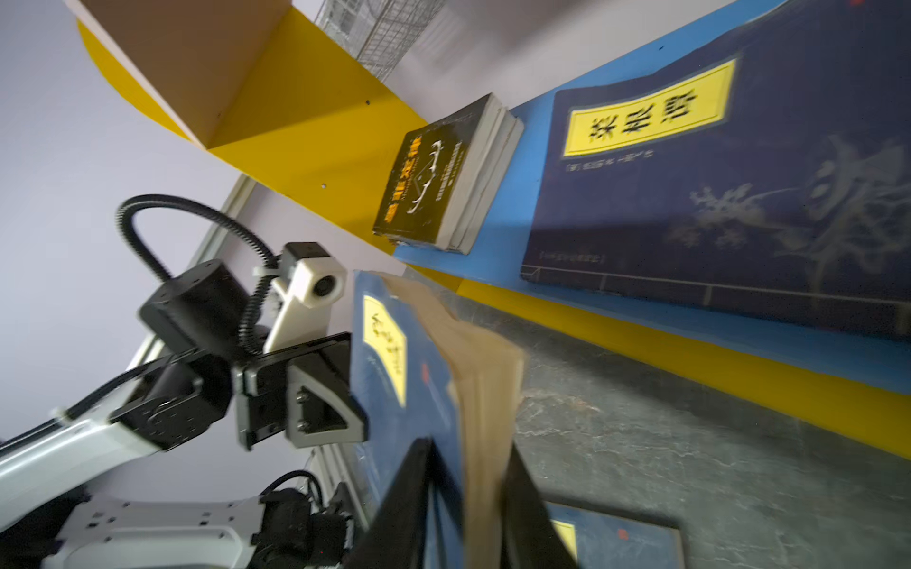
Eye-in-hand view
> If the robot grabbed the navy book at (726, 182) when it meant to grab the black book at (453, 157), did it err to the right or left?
right
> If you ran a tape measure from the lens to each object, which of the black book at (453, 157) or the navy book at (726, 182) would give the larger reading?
the black book
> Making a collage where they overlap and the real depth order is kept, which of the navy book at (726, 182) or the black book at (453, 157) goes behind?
the black book
